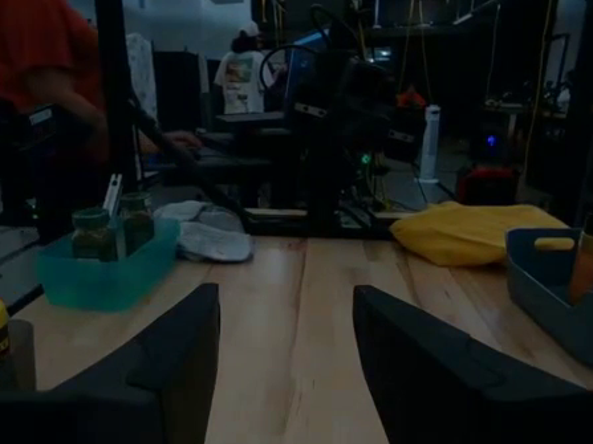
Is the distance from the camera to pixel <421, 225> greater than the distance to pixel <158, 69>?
nope
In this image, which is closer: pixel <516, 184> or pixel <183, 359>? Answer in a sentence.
When pixel <516, 184> and pixel <183, 359> are compared by distance to the camera, the closer is pixel <183, 359>.
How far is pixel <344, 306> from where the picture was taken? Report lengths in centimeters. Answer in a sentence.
The depth of pixel <344, 306> is 52.6cm.
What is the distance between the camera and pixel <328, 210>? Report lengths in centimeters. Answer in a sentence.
The camera is separated from pixel <328, 210> by 77.2cm.
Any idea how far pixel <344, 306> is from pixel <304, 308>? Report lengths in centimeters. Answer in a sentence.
The segment joining pixel <344, 306> and pixel <304, 308> has a length of 4.8cm.
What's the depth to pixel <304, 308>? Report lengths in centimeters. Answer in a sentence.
From the look of it, pixel <304, 308> is 51.9cm from the camera.
